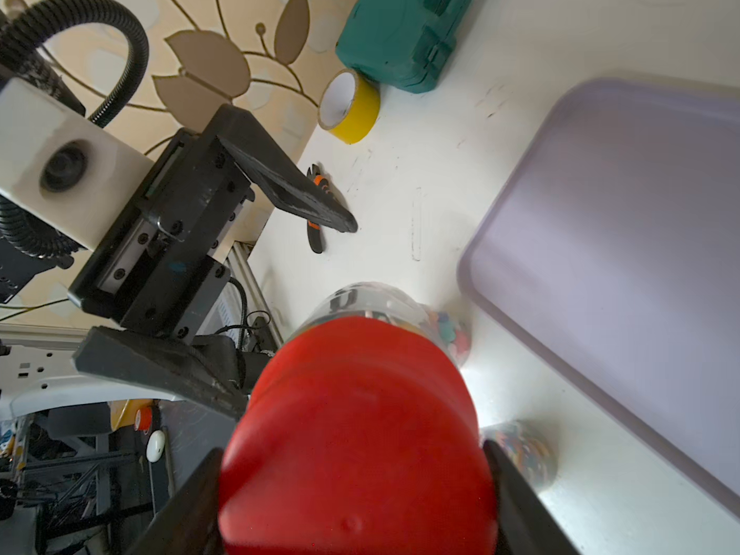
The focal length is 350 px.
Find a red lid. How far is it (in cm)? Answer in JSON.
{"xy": [358, 500], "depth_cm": 7.7}
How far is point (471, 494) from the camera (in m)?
0.076
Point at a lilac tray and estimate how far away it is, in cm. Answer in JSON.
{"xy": [649, 257], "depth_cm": 26.9}
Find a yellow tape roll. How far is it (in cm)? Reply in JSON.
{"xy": [351, 101], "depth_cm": 49.9}
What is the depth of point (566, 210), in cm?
31.5
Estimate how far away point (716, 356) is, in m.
0.235
